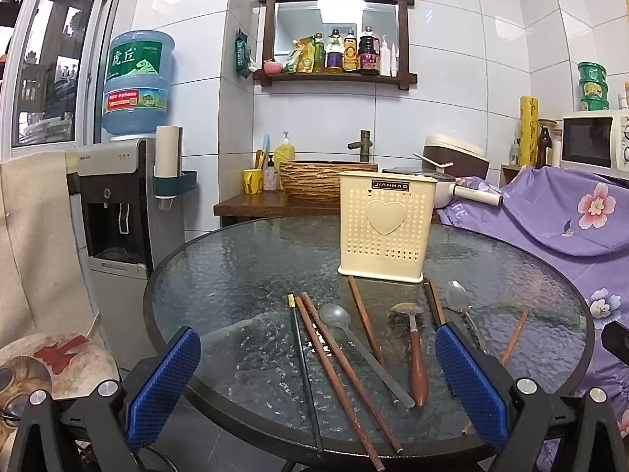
Q1. Relative to the steel spoon at column 458, row 301, which way is the black chopstick at column 291, row 299 in the photo: right or left? Answer in JSON.
A1. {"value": "left"}

Q2. Is the cream perforated utensil holder at column 386, row 210 too wide for a 300 mm grip? Answer in JSON.
A2. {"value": false}

Q3. in this photo, which way does the steel spoon at column 458, row 301 have to slide to end up at the long-handled metal spoon at column 336, row 316: right or left? Answer in JSON.
A3. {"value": "left"}

Q4. Image-space vertical direction of the black chopstick at column 291, row 299 relative to the cream perforated utensil holder at column 386, row 210: up or down? Answer in JSON.
A4. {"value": "down"}

Q5. To move the long-handled metal spoon at column 336, row 316 onto the spot where the brown wooden handle at column 418, row 379 is, which way and how far in camera left/right, up/down and forward/back? Report lengths in millimeters. Count right and up and forward as positive. Answer in JSON.
A5. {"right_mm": 66, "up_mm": -35, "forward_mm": -97}

Q6. Consider the black chopstick at column 291, row 299. Is the cream perforated utensil holder at column 386, row 210 to its right or its left in the image? Answer in JSON.
A6. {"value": "right"}

